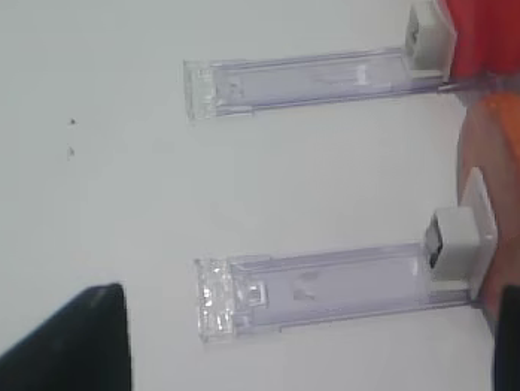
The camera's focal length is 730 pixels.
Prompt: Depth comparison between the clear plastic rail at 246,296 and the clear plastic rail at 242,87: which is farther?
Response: Ranking the clear plastic rail at 246,296 and the clear plastic rail at 242,87 by depth, the farther comes out as the clear plastic rail at 242,87.

